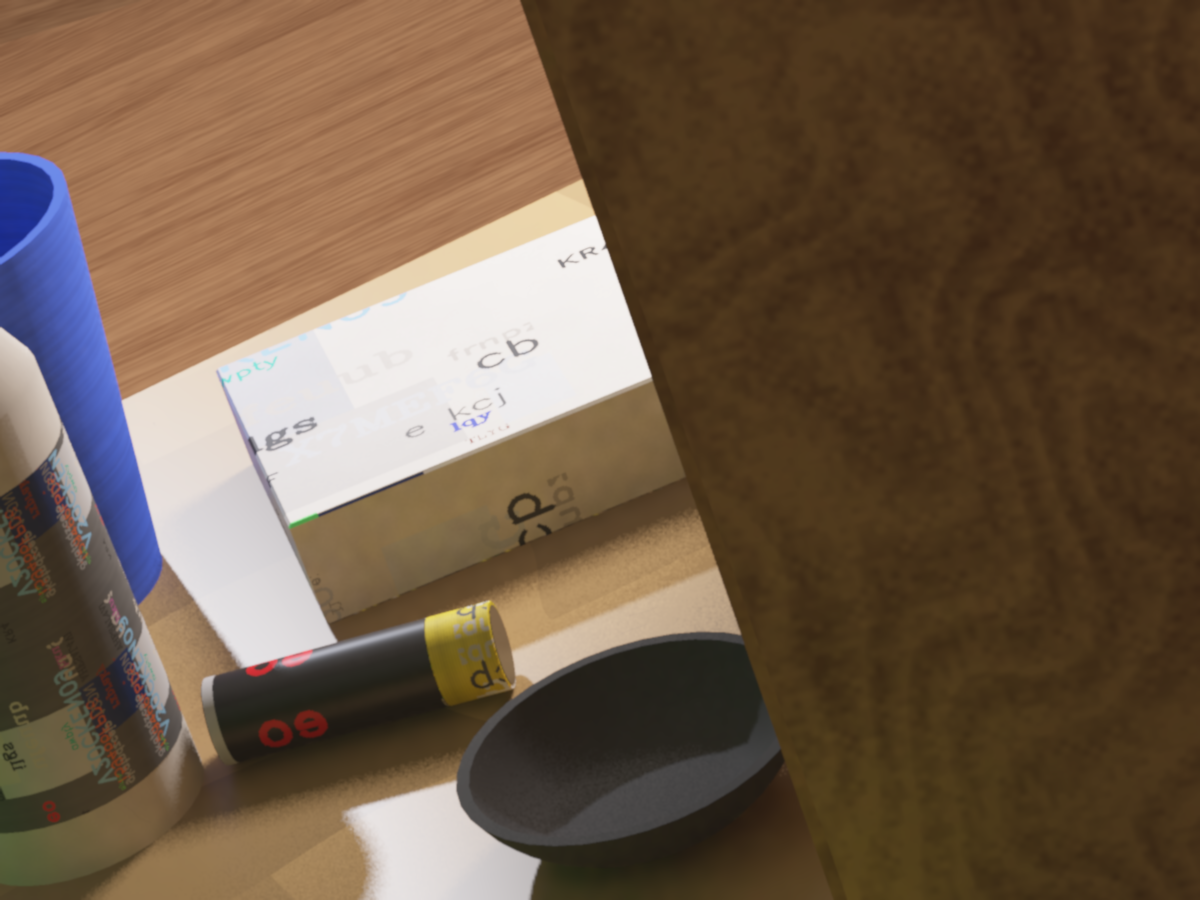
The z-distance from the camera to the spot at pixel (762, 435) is eighty-five centimetres.
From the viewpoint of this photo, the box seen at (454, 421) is one hundred nineteen centimetres away.
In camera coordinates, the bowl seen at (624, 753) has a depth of one hundred eight centimetres.
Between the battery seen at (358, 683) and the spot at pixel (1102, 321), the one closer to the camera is the spot at pixel (1102, 321).
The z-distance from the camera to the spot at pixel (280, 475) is one hundred nineteen centimetres.
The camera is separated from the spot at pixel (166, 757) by one hundred twelve centimetres.
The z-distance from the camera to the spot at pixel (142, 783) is one hundred eleven centimetres.
